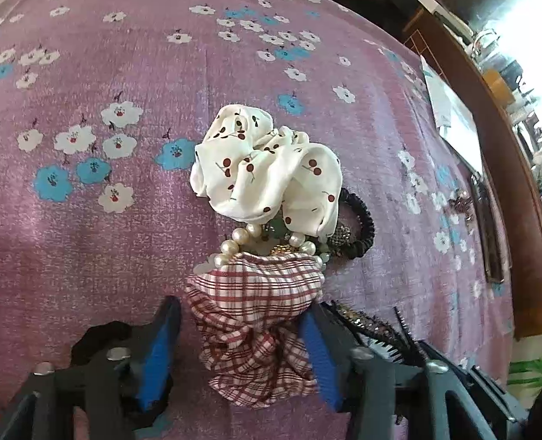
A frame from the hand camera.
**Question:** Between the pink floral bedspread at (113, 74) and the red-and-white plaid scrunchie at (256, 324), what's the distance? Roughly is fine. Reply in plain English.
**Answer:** The distance from the pink floral bedspread at (113, 74) to the red-and-white plaid scrunchie at (256, 324) is 19 cm.

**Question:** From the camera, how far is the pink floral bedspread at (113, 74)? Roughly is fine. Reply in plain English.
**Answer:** Measured from the camera, the pink floral bedspread at (113, 74) is 15 cm away.

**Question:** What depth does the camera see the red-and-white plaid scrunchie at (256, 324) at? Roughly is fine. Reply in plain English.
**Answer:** The red-and-white plaid scrunchie at (256, 324) is at a depth of 10 cm.

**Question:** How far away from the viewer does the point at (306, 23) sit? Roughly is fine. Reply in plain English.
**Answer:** The camera sees the point at (306, 23) at a depth of 27 cm.

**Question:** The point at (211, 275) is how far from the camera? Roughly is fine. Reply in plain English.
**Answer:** The point at (211, 275) appears at a camera distance of 10 cm.

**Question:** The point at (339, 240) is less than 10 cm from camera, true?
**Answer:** No.

